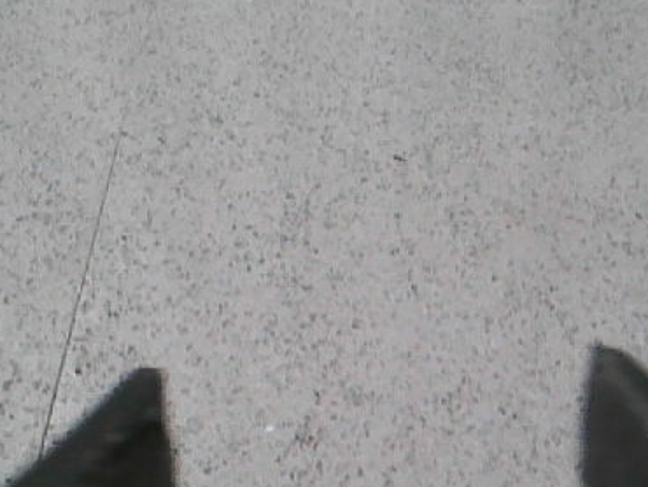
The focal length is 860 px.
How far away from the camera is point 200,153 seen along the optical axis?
37.3 centimetres

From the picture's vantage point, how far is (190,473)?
27.6 cm

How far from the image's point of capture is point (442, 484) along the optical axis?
268 mm

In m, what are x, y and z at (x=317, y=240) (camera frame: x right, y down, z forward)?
(-0.002, -0.001, 0.336)

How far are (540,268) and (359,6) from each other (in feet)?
0.632

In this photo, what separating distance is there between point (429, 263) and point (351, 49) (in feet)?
0.464

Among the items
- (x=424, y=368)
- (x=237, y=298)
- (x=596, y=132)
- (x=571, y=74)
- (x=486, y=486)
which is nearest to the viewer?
(x=486, y=486)

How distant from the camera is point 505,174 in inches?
14.00

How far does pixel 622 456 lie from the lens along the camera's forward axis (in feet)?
0.323

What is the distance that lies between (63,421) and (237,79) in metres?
0.183

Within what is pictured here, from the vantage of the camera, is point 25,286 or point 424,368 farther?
point 25,286

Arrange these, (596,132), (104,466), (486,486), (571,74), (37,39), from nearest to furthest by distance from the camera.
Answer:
(104,466) < (486,486) < (596,132) < (571,74) < (37,39)

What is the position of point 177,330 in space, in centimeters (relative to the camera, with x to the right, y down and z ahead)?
(-5.2, 3.1, 31.2)

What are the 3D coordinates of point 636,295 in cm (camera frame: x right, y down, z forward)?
(11.3, 1.9, 31.1)

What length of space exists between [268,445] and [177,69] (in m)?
0.207

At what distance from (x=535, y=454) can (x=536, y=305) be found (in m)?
0.058

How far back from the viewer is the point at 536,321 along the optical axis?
1.002 feet

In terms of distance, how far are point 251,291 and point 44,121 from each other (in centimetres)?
14.2

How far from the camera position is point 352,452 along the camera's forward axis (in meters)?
0.277

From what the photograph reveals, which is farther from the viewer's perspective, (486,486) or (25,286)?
(25,286)

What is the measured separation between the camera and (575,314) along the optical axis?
30.7 cm

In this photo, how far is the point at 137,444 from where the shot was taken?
0.099 meters

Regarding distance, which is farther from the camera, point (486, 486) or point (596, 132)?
point (596, 132)
